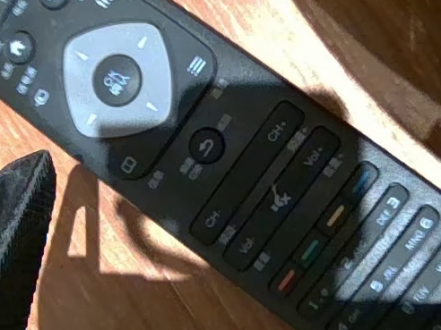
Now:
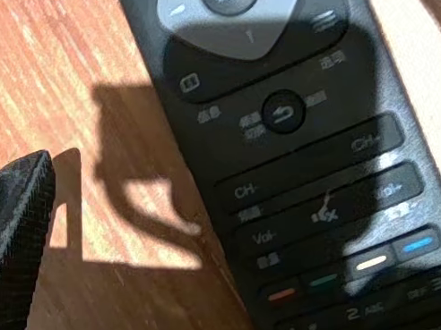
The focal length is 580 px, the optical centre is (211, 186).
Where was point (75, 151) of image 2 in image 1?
hidden
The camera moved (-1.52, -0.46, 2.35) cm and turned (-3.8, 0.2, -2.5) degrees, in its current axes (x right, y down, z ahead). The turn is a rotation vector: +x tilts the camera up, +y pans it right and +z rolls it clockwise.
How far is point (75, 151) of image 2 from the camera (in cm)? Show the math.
Same point in image 1: hidden, so can't triangulate
Estimated depth ≈ 15.3 cm
